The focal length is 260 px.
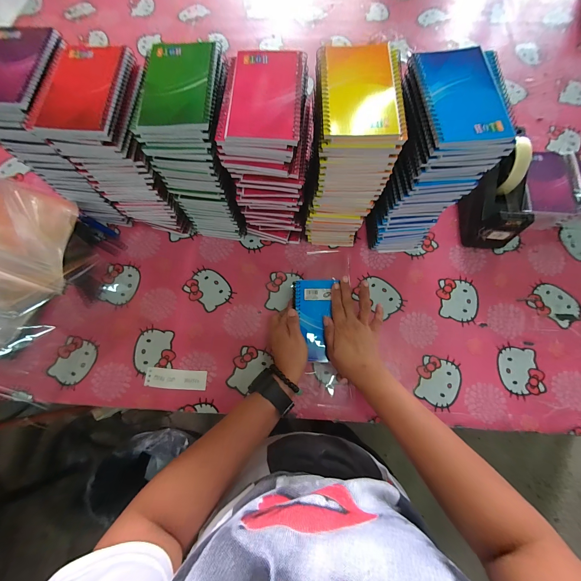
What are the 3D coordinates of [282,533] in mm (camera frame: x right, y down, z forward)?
(-6, 174, 184)

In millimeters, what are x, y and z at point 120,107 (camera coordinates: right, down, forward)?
(-209, -225, 318)

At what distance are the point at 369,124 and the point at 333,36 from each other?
617 mm

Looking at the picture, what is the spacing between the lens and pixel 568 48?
64.1cm

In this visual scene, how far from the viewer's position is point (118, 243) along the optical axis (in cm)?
51.6

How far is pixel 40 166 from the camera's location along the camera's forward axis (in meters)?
0.403

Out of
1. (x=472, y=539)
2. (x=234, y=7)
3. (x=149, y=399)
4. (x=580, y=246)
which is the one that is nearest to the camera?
(x=472, y=539)

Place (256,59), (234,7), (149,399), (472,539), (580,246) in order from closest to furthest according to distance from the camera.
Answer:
(472,539) < (256,59) < (149,399) < (580,246) < (234,7)

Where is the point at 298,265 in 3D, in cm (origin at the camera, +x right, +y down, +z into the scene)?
(1.5, -4.8, 50.3)

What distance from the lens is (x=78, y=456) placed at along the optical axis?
1.123 meters

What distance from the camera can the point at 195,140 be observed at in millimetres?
305

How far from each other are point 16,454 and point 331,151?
1.655 m

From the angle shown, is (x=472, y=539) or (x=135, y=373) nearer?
(x=472, y=539)

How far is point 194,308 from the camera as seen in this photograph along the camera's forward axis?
1.590 ft

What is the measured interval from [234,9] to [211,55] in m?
0.609

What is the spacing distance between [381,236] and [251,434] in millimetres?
372

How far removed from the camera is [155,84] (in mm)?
301

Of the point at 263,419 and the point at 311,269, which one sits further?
the point at 311,269

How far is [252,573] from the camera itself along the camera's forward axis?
0.161 meters

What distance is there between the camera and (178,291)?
493mm

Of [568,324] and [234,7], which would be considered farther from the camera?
[234,7]

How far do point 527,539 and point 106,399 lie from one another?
582 mm

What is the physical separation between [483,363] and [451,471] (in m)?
0.245
